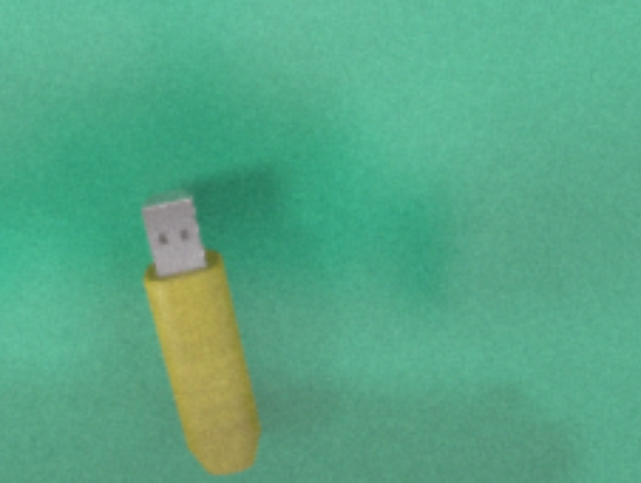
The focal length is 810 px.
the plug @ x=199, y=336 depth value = 0.13 metres
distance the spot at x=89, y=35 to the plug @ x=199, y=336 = 0.05 metres
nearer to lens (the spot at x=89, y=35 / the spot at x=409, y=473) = the spot at x=89, y=35
